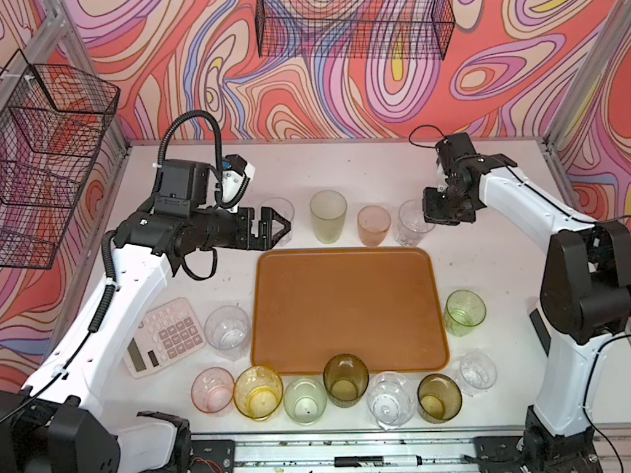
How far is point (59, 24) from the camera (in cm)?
94.5
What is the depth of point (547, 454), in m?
0.66
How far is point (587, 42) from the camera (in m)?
1.05
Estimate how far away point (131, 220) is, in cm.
55.6
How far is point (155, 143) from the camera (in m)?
1.27
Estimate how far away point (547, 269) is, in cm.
56.0
